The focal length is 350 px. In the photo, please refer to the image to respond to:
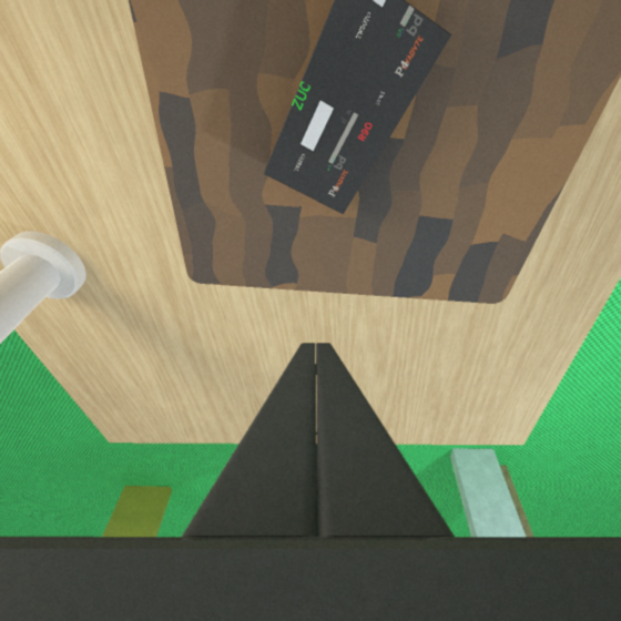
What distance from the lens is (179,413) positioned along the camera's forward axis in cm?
65.6

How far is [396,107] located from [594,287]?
344 mm

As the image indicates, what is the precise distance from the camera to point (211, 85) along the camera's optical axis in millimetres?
316

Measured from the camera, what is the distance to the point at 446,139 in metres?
0.334

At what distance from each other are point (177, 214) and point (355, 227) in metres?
0.203

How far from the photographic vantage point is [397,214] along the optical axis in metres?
0.385

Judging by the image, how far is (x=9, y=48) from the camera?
1.006 ft

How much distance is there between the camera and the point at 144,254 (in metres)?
0.436

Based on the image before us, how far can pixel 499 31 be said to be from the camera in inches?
11.10

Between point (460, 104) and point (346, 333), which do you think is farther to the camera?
point (346, 333)

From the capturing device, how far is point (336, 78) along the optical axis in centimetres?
28.2

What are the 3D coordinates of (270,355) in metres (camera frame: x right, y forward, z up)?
(-0.063, 0.542, -0.070)

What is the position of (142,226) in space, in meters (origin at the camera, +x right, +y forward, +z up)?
(-0.198, 0.411, 0.098)

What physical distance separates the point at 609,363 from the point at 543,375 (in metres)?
1.773

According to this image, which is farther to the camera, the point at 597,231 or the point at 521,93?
the point at 597,231

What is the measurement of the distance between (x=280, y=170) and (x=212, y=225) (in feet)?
0.387

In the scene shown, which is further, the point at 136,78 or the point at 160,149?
the point at 160,149

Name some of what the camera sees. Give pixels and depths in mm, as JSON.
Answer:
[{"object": "box", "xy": [353, 97], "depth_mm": 290}]
